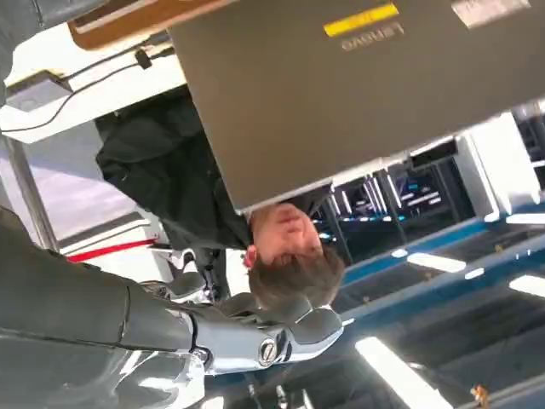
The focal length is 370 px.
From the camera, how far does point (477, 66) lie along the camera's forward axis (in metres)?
0.328

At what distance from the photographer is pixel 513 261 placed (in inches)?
150.51

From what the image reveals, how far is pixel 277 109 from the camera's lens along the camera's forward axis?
1.058 ft

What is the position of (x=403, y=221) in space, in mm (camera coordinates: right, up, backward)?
(1907, -245, -5567)

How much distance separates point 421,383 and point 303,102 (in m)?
2.779

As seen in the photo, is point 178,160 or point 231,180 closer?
point 231,180

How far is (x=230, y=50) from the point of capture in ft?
1.143

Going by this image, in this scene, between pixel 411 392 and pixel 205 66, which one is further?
pixel 411 392

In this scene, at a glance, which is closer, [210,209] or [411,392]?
[210,209]

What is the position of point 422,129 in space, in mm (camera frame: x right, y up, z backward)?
(121, 61, -308)

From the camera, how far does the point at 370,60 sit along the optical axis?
336 mm

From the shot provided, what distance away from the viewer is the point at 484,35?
34.0 cm

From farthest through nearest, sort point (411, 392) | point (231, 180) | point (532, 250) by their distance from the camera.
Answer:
point (532, 250) > point (411, 392) > point (231, 180)

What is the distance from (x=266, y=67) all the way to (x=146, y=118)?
598 mm

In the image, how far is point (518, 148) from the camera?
5015 mm

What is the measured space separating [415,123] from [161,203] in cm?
70.5

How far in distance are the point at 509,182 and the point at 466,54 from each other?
5.538 meters

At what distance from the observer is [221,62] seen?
1.129 feet

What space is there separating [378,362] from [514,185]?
3485 millimetres

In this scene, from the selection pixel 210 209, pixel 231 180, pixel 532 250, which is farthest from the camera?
pixel 532 250

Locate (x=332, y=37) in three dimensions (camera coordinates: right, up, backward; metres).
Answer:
(0.055, 0.156, -0.348)

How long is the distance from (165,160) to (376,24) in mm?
665

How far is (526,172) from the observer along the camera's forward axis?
5.053 meters
